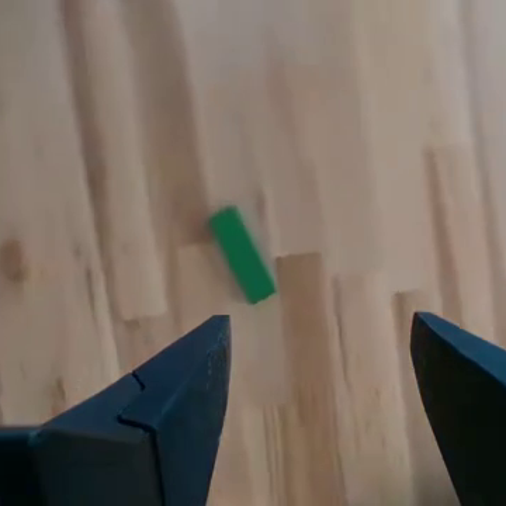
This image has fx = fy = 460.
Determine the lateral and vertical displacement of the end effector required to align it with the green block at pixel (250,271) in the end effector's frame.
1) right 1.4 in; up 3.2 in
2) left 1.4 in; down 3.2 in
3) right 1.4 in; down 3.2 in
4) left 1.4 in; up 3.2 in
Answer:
2) left 1.4 in; down 3.2 in
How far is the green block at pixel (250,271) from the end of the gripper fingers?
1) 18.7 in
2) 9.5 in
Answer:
2) 9.5 in
